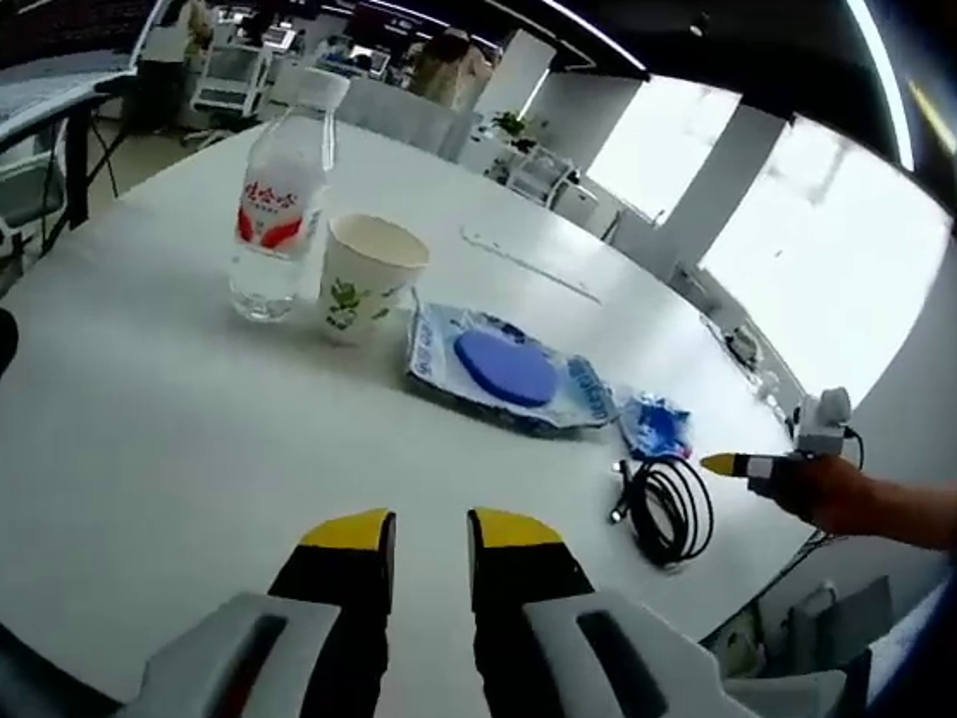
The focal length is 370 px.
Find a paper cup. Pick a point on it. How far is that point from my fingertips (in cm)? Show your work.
Where the fingertips would meet: pixel (425, 493), depth ~ 12.4 cm
Paper cup: pixel (365, 278), depth ~ 22.4 cm
Forward = object depth - fingertip depth = 22.4 - 12.4 = 10.0 cm
Right of the fingertips ~ -3.9 cm
Down from the fingertips ~ -9.8 cm
Distance = sqrt(forward**2 + right**2 + down**2) = sqrt(10.0**2 + (-3.9)**2 + (-9.8)**2) = 14.5 cm
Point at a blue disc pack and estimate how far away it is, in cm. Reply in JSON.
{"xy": [503, 371], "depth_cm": 31.0}
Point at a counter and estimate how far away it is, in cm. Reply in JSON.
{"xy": [129, 441], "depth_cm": 14.2}
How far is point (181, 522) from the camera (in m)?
0.13
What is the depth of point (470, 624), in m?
0.15
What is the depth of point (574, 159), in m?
4.24
